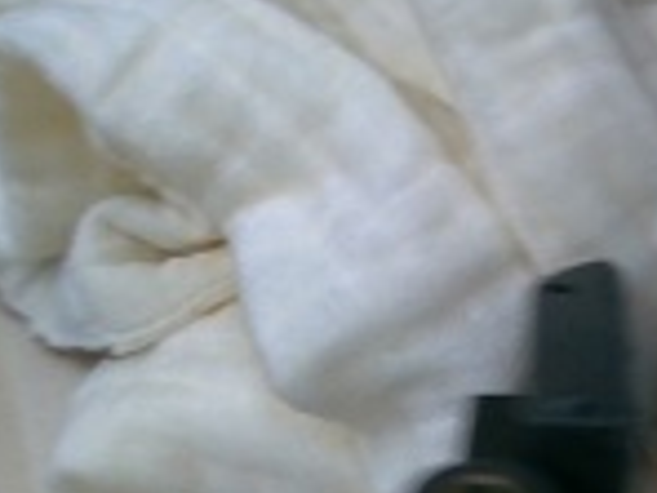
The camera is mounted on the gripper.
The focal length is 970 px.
Question: the depth at point x=637, y=55?
Options: 7 cm | 25 cm | 11 cm | 16 cm
Answer: 11 cm

Question: camera to point x=308, y=219 distance pls
Options: 5 cm | 11 cm | 1 cm | 2 cm
Answer: 11 cm

Question: Distance from camera to point x=312, y=95: does it exceed 20 cm?
Options: No | Yes
Answer: No

Question: I'd like the distance from the camera to point x=55, y=126.
Options: 7 cm | 15 cm | 10 cm | 4 cm
Answer: 15 cm

Question: Which has more distance from the camera: point x=552, y=339 or point x=379, y=464?
Options: point x=552, y=339 | point x=379, y=464
Answer: point x=379, y=464

